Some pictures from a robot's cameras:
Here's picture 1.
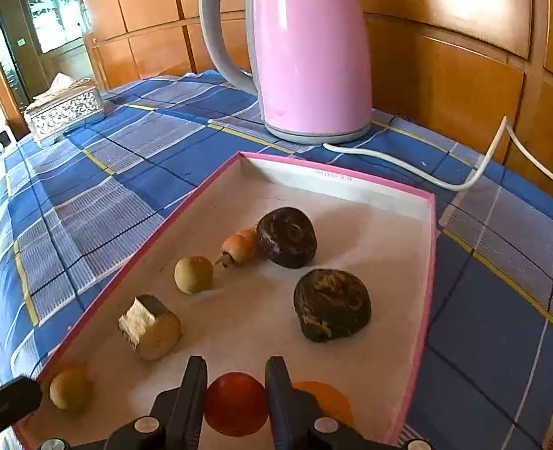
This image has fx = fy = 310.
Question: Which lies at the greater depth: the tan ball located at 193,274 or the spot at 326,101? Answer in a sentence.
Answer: Checking the tan ball located at 193,274 against the spot at 326,101, the farther from the camera turns out to be the spot at 326,101.

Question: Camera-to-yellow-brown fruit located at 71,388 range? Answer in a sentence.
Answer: The distance between the lens and the yellow-brown fruit located at 71,388 is 127 millimetres.

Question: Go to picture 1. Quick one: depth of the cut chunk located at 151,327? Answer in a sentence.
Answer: The range from the camera to the cut chunk located at 151,327 is 151 millimetres.

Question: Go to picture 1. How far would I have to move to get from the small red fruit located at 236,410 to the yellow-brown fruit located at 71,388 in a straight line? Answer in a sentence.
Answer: Measured point to point, the small red fruit located at 236,410 and the yellow-brown fruit located at 71,388 are 109 millimetres apart.

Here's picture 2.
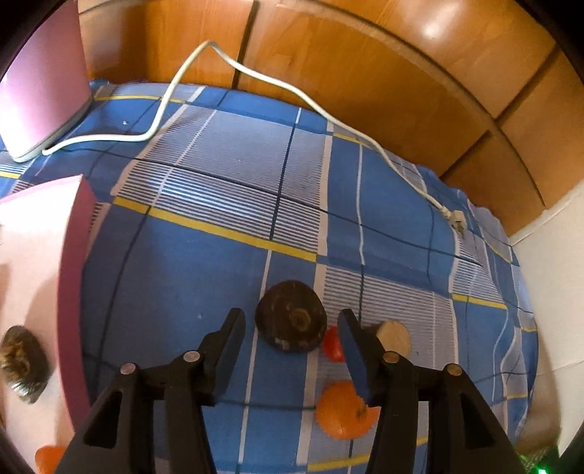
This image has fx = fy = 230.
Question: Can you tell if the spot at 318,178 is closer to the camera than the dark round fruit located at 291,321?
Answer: No.

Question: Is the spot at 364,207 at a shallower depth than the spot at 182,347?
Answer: No.

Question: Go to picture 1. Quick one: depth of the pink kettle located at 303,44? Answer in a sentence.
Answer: The depth at the pink kettle located at 303,44 is 290 millimetres.

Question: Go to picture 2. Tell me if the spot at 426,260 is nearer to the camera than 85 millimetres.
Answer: No.

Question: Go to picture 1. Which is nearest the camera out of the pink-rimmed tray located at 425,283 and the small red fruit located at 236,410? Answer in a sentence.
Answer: Of the pink-rimmed tray located at 425,283 and the small red fruit located at 236,410, the lower depth value goes to the small red fruit.

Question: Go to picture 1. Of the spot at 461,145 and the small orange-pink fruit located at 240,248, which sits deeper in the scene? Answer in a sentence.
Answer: Comparing how far the spot at 461,145 and the small orange-pink fruit located at 240,248 are from the camera, the farther is the spot at 461,145.

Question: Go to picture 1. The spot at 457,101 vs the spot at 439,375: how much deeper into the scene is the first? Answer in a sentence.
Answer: The spot at 457,101 sits deeper in the scene than the spot at 439,375, by 206 millimetres.

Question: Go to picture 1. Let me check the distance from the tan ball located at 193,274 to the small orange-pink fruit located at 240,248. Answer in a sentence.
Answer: The direct distance between the tan ball located at 193,274 and the small orange-pink fruit located at 240,248 works out to 38 millimetres.

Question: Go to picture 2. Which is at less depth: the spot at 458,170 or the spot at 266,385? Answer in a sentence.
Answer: Measured from the camera, the closer of the spot at 458,170 and the spot at 266,385 is the spot at 266,385.

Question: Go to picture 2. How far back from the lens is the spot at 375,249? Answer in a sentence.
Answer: Relative to the camera, the spot at 375,249 sits at a depth of 189 millimetres.

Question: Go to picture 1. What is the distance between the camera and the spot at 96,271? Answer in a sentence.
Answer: By my estimate, the spot at 96,271 is 224 millimetres from the camera.

